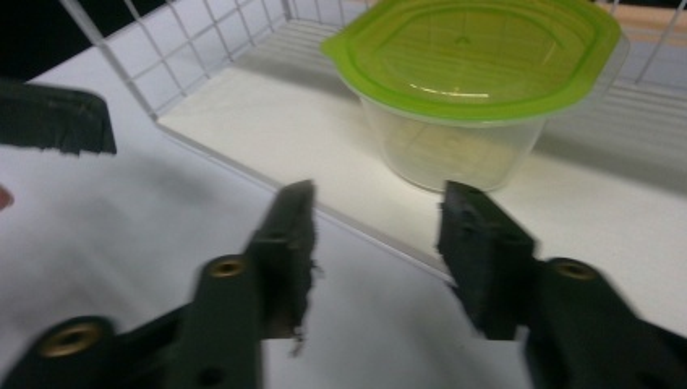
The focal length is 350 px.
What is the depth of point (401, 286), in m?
0.161
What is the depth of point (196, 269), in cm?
18.3
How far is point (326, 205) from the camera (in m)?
0.180
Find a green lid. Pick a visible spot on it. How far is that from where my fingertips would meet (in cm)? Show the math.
Where the fingertips would meet: at (370, 214), depth: about 11.2 cm
Green lid: at (402, 59), depth: about 14.7 cm
Ahead = object depth - fingertip depth = 14.7 - 11.2 = 3.5 cm
Right of the fingertips: about 1.6 cm
Down from the fingertips: about -6.3 cm
Distance = sqrt(ahead^2 + right^2 + down^2) = sqrt(3.5^2 + 1.6^2 + (-6.3)^2) = 7.4 cm
